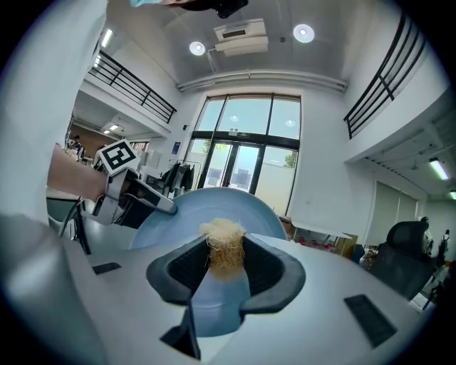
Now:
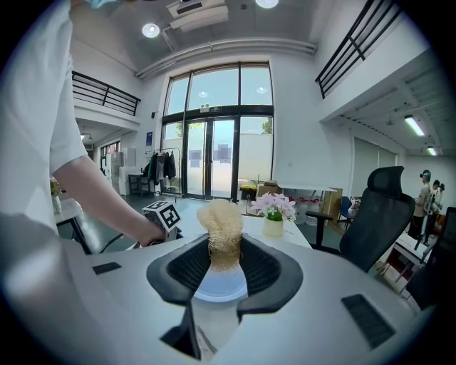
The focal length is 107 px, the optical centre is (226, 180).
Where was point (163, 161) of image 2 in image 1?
[183, 172]
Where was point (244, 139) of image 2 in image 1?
[265, 168]
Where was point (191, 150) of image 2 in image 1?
[212, 168]
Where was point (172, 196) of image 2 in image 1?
hidden
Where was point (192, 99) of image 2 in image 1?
[223, 121]
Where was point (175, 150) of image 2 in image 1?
[197, 165]
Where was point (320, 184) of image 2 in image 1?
[336, 229]
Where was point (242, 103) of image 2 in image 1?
[270, 133]
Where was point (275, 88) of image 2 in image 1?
[303, 122]
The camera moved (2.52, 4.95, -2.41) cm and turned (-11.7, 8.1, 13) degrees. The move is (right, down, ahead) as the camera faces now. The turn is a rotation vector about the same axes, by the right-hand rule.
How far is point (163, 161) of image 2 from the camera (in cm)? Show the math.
Match in image 1: (183, 172)
Lens distortion: too large to triangulate
Depth by eye ≈ 275.1 cm
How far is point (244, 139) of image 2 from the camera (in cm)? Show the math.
Match in image 1: (265, 168)
Lens distortion: small
Corrected for the turn = (265, 168) rotated by (11.7, -8.1, -13) degrees = (244, 139)
Disparity in x = 244 − 244 = 0 px, too small to triangulate
Depth by eye ≈ 273.6 cm
